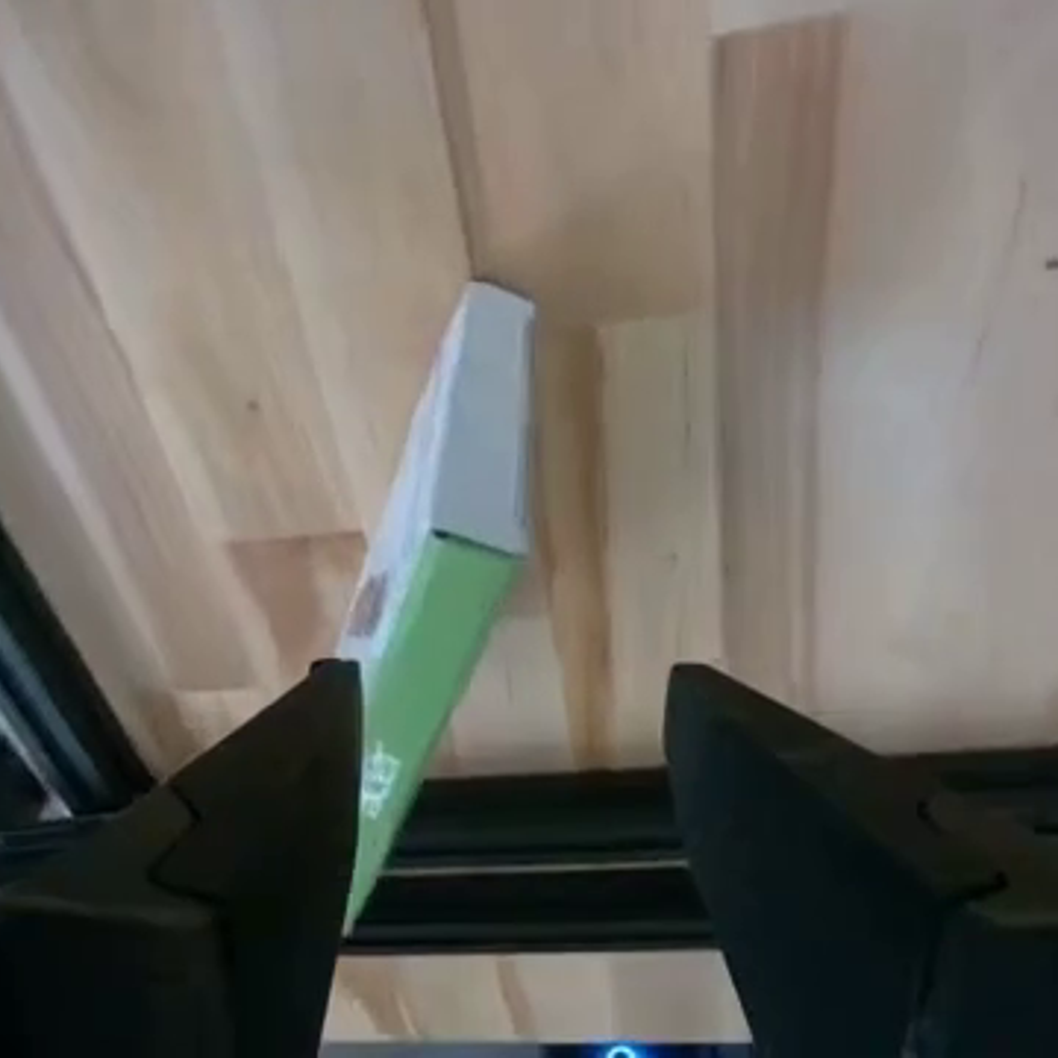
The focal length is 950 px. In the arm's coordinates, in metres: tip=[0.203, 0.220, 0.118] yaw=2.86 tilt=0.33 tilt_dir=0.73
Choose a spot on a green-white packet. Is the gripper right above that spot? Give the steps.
Green-white packet: pixel (445, 545)
Spot straight below the gripper: (546, 527)
Offset right in the picture ~ -0.012 m
Offset up in the picture ~ 0.003 m
Picture right, in the arm's axes = (cos(yaw), sin(yaw)) = (cos(2.86), sin(2.86)) = (-0.961, 0.278)
Picture up, in the arm's axes = (-sin(yaw), cos(yaw)) = (-0.278, -0.961)
Move = offset right * picture right + offset up * picture up = -0.012 * (-0.961, 0.278) + 0.003 * (-0.278, -0.961) = (0.011, -0.006) m
Goal = tip + move = (0.203, 0.220) + (0.011, -0.006) = (0.214, 0.214) m
Length of the move = sqrt(0.011**2 + (-0.006)**2) = 0.013 m
Lined up (within 0.02 m)? 0.013 < 0.02, so yes
